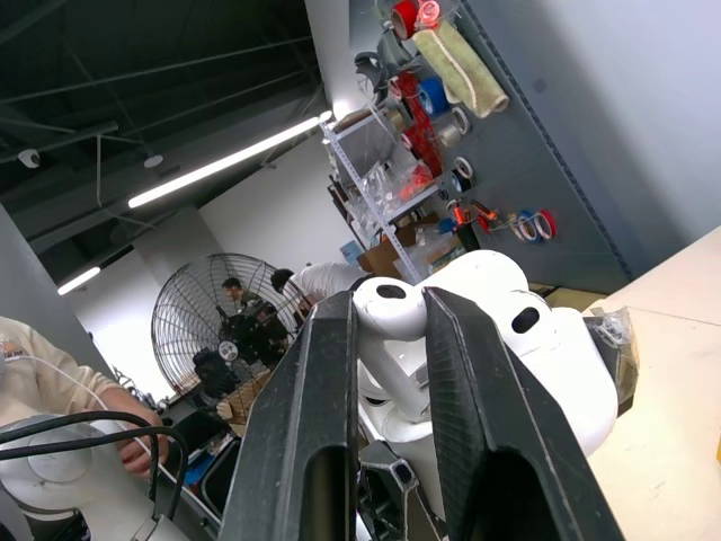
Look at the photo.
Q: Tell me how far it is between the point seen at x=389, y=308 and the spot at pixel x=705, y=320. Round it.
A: 55 centimetres
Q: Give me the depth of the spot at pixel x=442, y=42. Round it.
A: 98 centimetres
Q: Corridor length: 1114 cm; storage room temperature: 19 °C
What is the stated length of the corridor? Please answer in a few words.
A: 1114 cm
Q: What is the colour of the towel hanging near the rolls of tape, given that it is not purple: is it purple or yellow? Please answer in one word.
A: Yellow
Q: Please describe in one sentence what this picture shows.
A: The picture shows a tilted view of a workshop, with two dark gripper fingers in front of white robotic equipment, a large caged fan, several people, and shelves and a wall holding rolls of tape and other supplies.
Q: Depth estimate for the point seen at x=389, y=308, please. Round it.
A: 10 centimetres
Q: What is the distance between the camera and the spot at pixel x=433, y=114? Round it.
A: 129 centimetres
